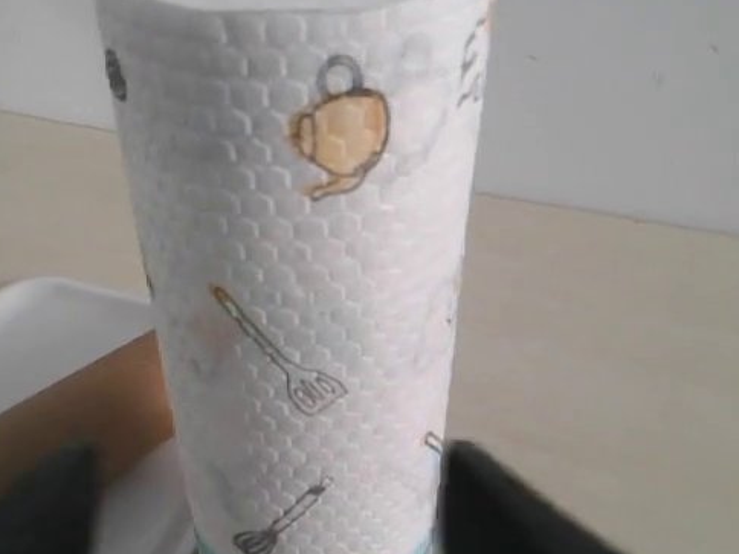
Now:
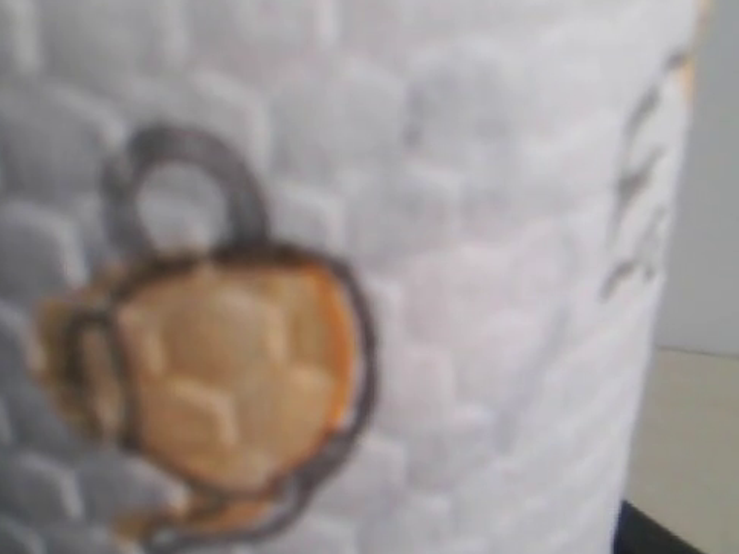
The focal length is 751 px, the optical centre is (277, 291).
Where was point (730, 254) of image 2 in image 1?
[632, 139]
